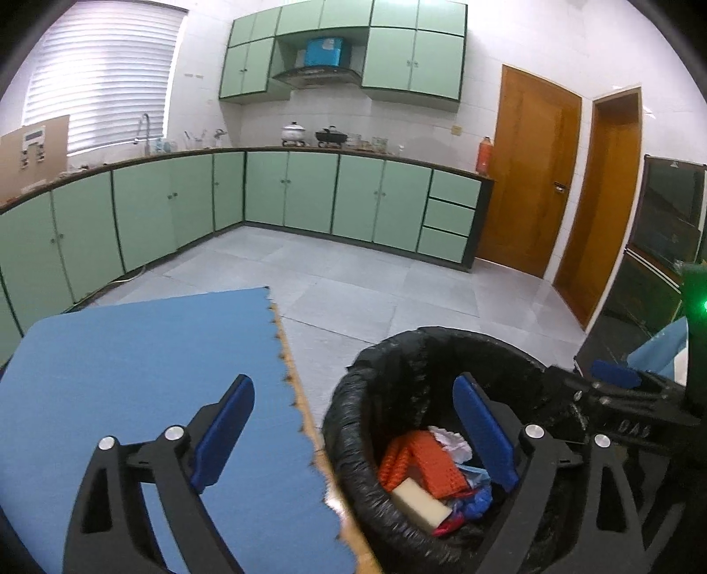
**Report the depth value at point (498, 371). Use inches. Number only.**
14.5

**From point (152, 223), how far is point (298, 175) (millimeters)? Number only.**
1232

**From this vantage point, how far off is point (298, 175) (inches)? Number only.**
81.2

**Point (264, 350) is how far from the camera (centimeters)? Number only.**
32.9

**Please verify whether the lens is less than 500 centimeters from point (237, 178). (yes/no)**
yes

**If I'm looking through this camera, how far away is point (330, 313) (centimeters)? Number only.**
133.5

